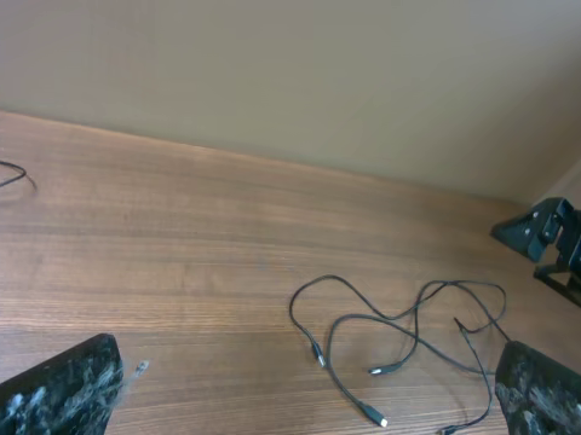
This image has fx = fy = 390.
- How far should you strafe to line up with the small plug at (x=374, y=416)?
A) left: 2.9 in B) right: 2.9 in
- B)
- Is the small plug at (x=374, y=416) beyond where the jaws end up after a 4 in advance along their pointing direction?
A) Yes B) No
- A)
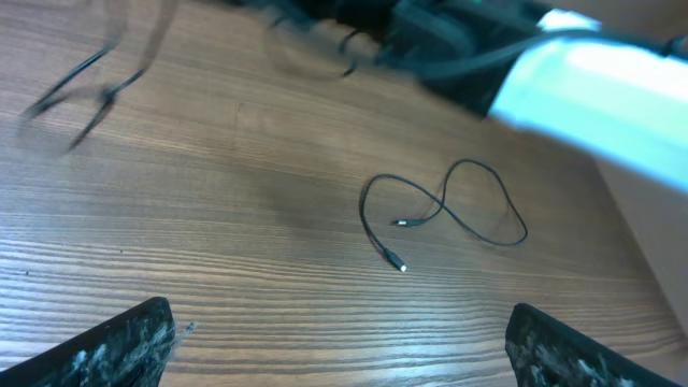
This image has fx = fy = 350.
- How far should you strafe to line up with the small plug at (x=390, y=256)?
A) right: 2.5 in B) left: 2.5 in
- A)
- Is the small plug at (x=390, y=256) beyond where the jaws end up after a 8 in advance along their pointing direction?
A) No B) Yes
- B)
